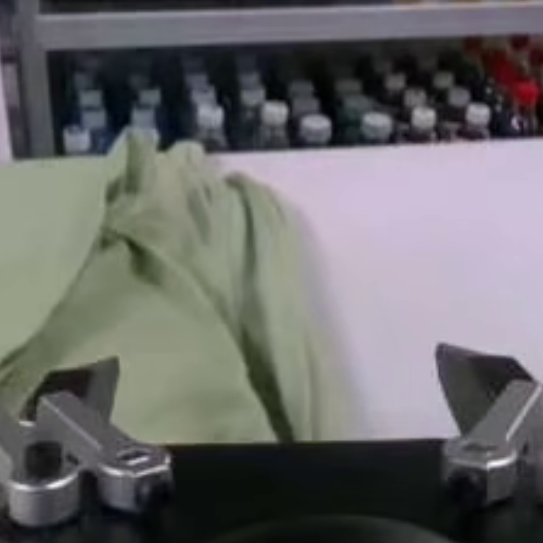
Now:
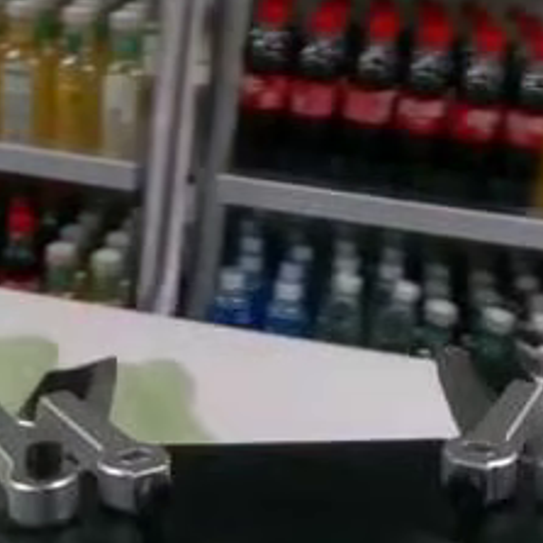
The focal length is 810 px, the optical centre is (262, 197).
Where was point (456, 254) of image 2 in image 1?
[315, 63]
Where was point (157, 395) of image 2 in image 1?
[36, 264]
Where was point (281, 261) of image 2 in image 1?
[130, 110]
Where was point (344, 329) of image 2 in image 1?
hidden
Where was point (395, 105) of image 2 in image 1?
out of view
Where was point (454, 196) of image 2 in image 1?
out of view
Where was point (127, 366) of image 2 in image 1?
out of view
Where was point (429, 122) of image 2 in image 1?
out of view
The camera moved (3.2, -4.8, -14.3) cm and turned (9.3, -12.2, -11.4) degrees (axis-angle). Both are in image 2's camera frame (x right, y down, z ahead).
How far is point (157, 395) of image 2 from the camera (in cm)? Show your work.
Same point in image 1: (36, 264)
Lens distortion: small
Without the rotation = (36, 264) rotated by (-9.3, 12.2, 11.4) degrees = (189, 365)
Shift in x = 189 - 157 = 32 px
Pixels from centre = 189 - 262 = -73 px
Depth = (focal length * move right - pixels from centre * move ahead) / shift = (810 * 3.2 - (-73) * (-14.3)) / 32 = (2592 - 1043.9) / 32 = 1548.1 / 32 = 48.4 cm
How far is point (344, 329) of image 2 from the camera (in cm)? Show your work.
Same point in image 1: hidden, so can't triangulate
Depth ≈ 114.1 cm
